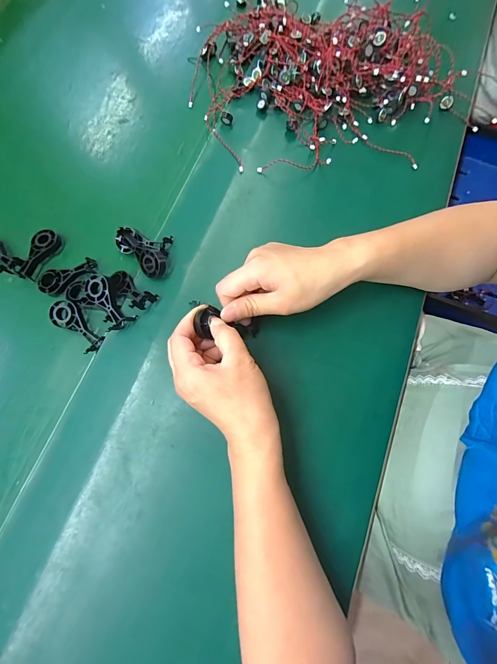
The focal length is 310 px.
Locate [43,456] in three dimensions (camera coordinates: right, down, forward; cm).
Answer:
(-19.2, 11.7, 29.2)

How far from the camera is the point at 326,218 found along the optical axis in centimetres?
38.1

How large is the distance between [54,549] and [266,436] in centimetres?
21.0

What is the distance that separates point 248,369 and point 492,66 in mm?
851

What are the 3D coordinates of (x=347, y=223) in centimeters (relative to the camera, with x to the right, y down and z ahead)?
(12.0, -13.2, 38.0)

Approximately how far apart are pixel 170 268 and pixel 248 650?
12.53 inches

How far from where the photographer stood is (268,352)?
0.320 m

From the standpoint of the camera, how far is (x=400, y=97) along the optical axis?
0.393 meters

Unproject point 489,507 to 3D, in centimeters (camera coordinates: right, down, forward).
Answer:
(15.3, 11.2, 19.9)

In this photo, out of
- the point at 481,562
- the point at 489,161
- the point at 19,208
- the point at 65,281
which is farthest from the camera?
the point at 489,161

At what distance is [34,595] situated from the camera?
0.838 feet

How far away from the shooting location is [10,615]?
0.252m

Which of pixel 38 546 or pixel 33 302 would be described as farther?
pixel 33 302

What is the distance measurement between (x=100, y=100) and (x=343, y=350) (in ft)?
1.474

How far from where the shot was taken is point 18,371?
31.8 centimetres

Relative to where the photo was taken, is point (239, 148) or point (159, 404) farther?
point (239, 148)

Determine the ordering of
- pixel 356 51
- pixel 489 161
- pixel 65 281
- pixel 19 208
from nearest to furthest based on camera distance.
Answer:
1. pixel 65 281
2. pixel 356 51
3. pixel 19 208
4. pixel 489 161

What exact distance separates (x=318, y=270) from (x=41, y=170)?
52.0 cm

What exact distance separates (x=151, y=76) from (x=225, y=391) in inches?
18.10

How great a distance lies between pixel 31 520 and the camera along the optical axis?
0.274 meters

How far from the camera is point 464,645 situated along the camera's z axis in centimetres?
18.7

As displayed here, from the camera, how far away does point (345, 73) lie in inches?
15.18

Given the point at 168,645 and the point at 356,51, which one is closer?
the point at 168,645
